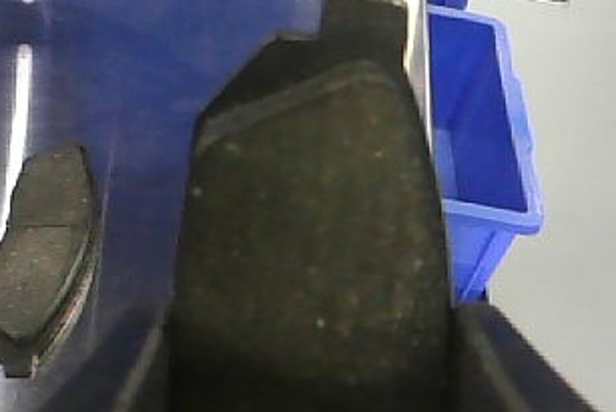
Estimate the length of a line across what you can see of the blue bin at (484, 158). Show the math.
Actual size ~ 31.3 cm
Opposite edges: (464, 12), (499, 263)
Apparent size = sqrt((499 - 464)**2 + (263 - 12)**2) = 253 px
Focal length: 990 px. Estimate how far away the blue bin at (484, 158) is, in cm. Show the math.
Depth = focal length * actual size / apparent size = 990 * 31.3 / 253 = 122.5 cm
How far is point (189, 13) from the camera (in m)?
0.526
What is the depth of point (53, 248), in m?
0.383
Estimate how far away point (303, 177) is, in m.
0.114
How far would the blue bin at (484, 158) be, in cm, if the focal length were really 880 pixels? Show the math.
Depth = focal length * actual size / apparent size = 880 * 31.3 / 253 = 108.9 cm
